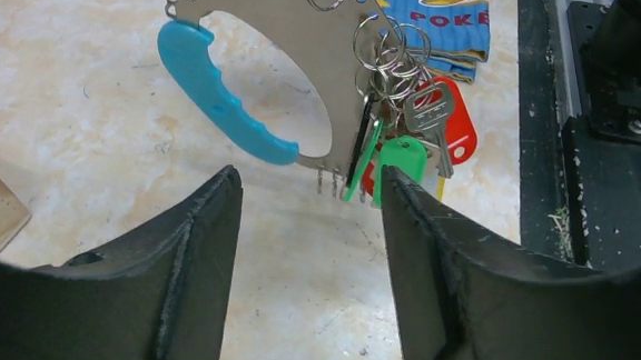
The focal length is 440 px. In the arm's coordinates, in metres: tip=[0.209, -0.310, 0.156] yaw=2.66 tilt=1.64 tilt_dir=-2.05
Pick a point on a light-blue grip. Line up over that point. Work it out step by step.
Light-blue grip: pixel (183, 42)
Spot straight below the gripper: (318, 324)
Error right in the picture ≈ -0.059 m
Error up in the picture ≈ 0.075 m
Picture right, in the arm's axes = (cos(yaw), sin(yaw)) = (cos(2.66), sin(2.66)) = (-0.886, 0.463)
Picture up, in the arm's axes = (-sin(yaw), cos(yaw)) = (-0.463, -0.886)
Move = error right * picture right + error up * picture up = -0.059 * (-0.886, 0.463) + 0.075 * (-0.463, -0.886) = (0.018, -0.094) m
Goal = tip + move = (0.209, -0.310) + (0.018, -0.094) = (0.227, -0.404) m
Length of the move = sqrt(0.018^2 + (-0.094)^2) = 0.096 m
Lined up to begin with (within 0.02 m)? 0.096 >= 0.02, so no
